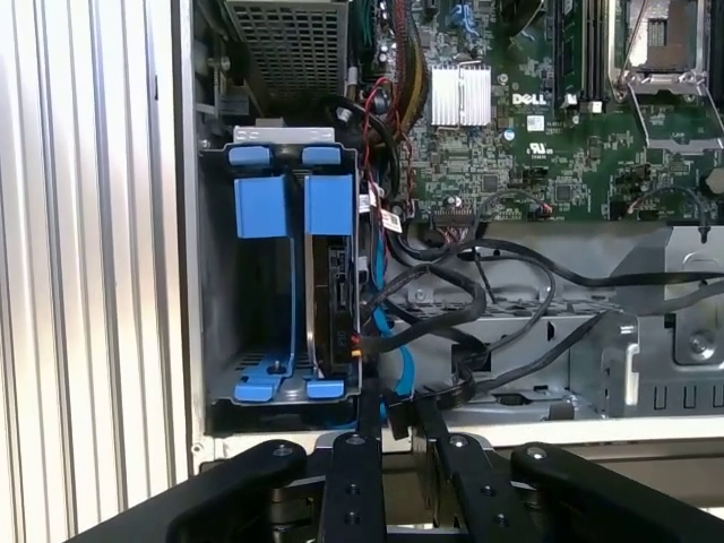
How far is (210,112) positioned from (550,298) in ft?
0.758

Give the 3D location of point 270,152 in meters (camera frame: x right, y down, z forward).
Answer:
(-0.040, -0.056, 0.200)

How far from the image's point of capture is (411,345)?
0.860 ft

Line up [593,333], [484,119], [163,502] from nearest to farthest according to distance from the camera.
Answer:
[163,502]
[593,333]
[484,119]

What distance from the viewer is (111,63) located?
1.114ft

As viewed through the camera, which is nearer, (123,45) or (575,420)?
(575,420)

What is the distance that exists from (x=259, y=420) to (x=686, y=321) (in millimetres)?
258

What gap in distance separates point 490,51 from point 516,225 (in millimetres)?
133

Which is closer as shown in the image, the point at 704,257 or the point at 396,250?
the point at 704,257

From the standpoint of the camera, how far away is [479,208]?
0.334 metres

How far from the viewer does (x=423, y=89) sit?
0.272 m

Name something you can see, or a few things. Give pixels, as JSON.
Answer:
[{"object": "blue wire", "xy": [407, 369]}]

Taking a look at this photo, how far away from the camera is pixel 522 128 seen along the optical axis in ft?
1.117

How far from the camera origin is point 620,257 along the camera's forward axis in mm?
363

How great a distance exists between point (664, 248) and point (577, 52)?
15.1cm

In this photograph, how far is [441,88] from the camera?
0.328 metres

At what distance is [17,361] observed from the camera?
0.342 metres

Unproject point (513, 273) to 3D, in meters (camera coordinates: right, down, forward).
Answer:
(0.122, -0.004, 0.359)
